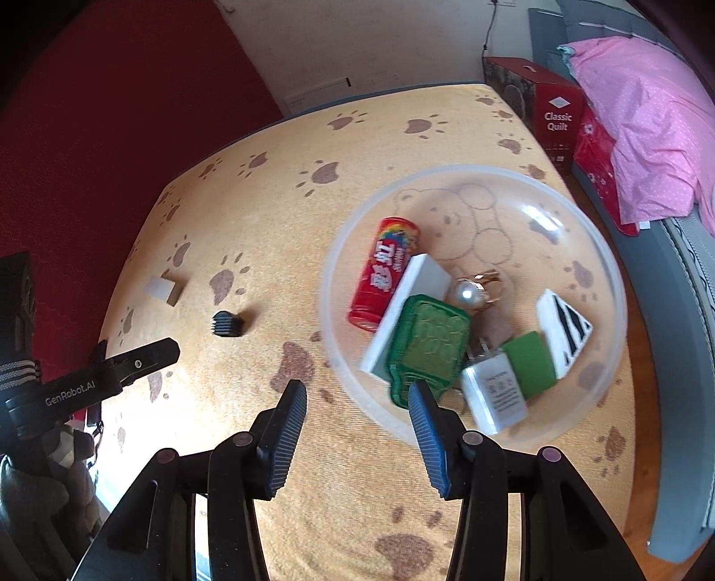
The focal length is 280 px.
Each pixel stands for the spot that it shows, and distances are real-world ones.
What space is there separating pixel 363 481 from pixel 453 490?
0.411ft

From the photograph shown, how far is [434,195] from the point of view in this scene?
244mm

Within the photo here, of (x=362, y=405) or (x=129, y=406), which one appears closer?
(x=362, y=405)

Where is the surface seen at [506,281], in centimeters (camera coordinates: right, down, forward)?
(11.4, -2.6, 19.0)

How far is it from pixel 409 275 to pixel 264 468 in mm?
150

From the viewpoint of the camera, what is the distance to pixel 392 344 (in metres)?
0.158

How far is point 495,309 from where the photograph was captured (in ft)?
0.551

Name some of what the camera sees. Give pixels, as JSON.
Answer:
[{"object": "wooden floor", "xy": [644, 402]}, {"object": "rumpled pink dotted blanket", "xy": [647, 133]}]

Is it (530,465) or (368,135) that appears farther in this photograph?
(368,135)

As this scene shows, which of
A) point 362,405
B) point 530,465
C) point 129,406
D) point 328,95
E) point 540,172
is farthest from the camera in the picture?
point 328,95

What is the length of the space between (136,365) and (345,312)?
5.94 inches

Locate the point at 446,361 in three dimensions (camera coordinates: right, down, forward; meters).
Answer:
(0.049, 0.026, 0.149)

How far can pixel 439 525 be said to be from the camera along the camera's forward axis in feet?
0.455

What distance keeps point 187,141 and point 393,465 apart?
100.0 cm

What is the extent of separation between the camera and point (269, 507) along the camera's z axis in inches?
6.91

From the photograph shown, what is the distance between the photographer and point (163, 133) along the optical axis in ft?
1.718

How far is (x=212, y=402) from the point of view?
230mm

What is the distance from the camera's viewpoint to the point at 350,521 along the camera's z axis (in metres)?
0.157
